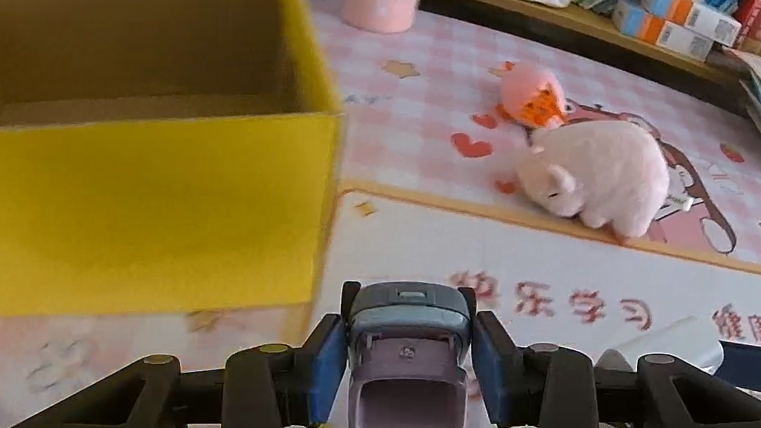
After a vertical flip (top swapped with bottom), which half of the image would the pink plush pig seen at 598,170 be in, right or left? Return JSON.
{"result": "right"}

Would turning the camera to the left make the pink plush pig drift toward the edge of the frame? Return JSON.
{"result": "yes"}

Suppose the arm on whichever side of the frame is closer handles the cardboard box seen at 114,138. Is that the right-side arm? Return JSON.
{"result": "no"}

